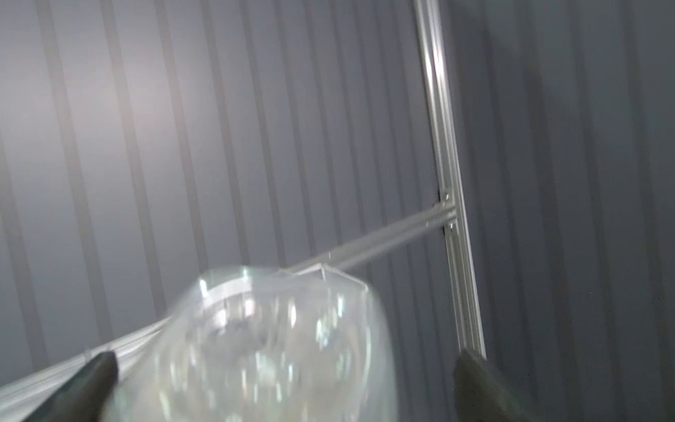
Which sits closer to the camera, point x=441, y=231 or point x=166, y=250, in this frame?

point x=166, y=250

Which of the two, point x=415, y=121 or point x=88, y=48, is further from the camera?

point x=415, y=121

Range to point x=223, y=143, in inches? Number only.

16.0

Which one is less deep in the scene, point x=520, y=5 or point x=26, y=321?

point x=26, y=321

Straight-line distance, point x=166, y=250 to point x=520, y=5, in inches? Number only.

26.0

